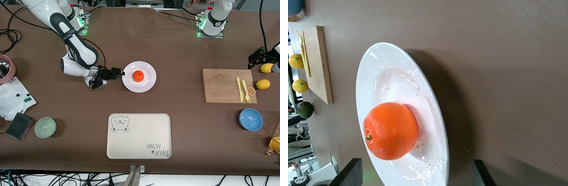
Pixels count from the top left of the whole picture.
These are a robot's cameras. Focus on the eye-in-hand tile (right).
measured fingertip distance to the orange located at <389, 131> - 2.8 inches
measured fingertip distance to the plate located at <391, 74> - 5.6 inches
